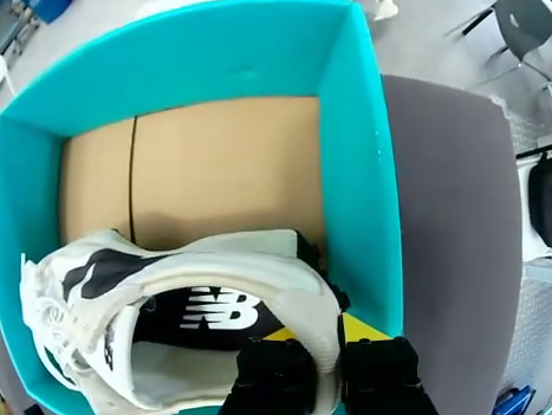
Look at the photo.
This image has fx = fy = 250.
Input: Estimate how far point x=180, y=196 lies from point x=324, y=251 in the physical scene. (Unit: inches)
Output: 6.1
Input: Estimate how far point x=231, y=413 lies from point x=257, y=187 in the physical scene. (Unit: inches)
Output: 8.0
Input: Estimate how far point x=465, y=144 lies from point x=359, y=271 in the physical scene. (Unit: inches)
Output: 9.9
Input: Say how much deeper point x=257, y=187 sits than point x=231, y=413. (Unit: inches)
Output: 7.4
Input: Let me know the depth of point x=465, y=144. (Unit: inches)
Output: 9.8
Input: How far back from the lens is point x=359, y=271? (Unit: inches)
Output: 5.6
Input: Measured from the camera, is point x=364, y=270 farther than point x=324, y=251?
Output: no
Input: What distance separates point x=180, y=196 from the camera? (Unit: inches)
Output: 9.6
